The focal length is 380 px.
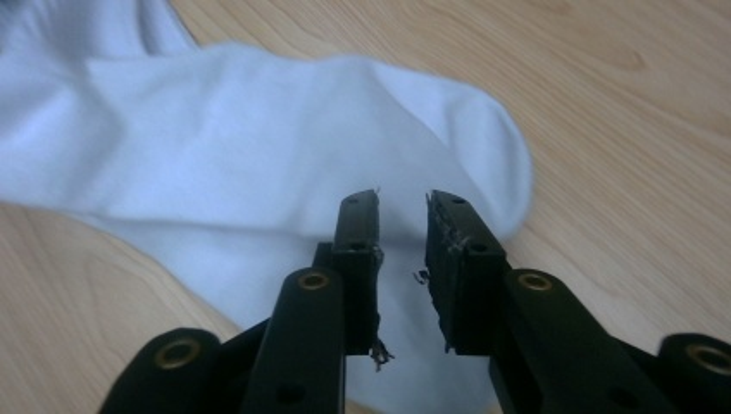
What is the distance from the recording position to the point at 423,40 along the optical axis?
16.9cm

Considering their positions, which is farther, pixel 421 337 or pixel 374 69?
pixel 374 69

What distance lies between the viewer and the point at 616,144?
6.15 inches

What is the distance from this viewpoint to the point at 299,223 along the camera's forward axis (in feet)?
0.43

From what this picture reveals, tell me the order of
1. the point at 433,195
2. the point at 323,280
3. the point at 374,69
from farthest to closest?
the point at 374,69 > the point at 433,195 > the point at 323,280

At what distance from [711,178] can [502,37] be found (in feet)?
0.34

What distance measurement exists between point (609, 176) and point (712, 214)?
1.65 inches

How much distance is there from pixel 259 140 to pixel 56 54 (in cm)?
9.6

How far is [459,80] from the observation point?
0.535 ft

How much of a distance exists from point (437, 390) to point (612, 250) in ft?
0.29

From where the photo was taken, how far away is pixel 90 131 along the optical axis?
146 millimetres

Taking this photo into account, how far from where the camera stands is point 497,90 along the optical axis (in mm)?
162

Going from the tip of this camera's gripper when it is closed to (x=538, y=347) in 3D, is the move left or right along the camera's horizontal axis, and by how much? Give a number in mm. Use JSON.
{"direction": "right", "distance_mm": 17}

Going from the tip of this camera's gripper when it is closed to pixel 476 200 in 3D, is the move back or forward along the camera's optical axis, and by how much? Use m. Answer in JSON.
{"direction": "forward", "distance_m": 0.034}

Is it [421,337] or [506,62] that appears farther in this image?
[506,62]

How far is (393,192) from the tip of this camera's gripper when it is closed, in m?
0.03

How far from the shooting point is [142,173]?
0.14m

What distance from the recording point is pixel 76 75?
0.508ft

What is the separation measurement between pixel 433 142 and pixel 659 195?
0.308 feet

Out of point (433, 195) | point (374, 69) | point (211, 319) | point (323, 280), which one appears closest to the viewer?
point (323, 280)

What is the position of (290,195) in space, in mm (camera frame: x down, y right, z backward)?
(-4, -27, -134)

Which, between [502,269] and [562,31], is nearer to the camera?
[502,269]

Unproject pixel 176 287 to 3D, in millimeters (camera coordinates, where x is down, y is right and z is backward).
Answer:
(29, -68, -135)

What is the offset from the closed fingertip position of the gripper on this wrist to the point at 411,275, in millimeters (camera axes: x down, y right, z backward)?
(16, 6, -12)

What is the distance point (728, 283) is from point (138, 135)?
0.23 meters

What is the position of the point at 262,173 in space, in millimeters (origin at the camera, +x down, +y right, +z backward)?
(-13, -39, -144)

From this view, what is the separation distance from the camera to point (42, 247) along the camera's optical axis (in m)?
0.14
